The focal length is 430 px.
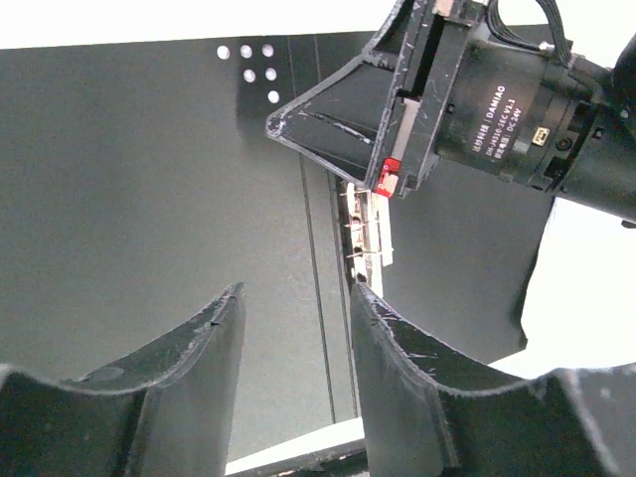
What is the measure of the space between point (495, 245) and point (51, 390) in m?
0.404

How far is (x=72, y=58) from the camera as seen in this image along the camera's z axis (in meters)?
0.239

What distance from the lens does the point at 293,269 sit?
32.1 centimetres

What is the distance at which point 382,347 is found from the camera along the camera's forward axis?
98 millimetres

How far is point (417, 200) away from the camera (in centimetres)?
35.4

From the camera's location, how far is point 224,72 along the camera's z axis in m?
0.275

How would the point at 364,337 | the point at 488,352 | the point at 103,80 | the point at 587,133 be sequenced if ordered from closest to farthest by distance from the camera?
the point at 364,337, the point at 587,133, the point at 103,80, the point at 488,352

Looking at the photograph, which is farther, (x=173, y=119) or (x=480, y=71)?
(x=173, y=119)

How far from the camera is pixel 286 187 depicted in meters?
0.307

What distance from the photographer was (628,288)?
49.2 cm

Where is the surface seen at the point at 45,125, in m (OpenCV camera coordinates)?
(-0.158, -0.066, 0.240)

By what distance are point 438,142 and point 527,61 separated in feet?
0.162

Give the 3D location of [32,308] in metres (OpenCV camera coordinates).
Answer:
(-0.176, 0.043, 0.255)

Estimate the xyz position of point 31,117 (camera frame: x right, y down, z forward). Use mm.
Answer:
(-164, -69, 237)

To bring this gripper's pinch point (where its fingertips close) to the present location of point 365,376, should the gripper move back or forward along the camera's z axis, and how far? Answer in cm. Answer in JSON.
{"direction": "back", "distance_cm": 2.3}

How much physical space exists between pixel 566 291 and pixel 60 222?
1.518ft

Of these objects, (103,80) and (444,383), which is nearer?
(444,383)

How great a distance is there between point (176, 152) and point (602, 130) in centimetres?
22.9

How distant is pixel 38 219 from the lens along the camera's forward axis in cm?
24.7

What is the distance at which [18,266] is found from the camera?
24.8 cm

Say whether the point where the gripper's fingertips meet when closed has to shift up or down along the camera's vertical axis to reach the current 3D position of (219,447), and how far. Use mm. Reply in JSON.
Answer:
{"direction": "down", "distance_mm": 33}

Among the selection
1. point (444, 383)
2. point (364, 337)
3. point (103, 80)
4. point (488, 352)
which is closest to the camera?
point (444, 383)

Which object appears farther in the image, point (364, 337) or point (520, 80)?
point (520, 80)

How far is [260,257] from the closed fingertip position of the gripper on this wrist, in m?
0.163

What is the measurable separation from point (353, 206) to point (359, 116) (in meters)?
0.105

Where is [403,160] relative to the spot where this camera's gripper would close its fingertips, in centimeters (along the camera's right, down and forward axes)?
(4.8, -5.6, 5.6)

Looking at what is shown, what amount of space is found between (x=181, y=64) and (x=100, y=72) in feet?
0.155
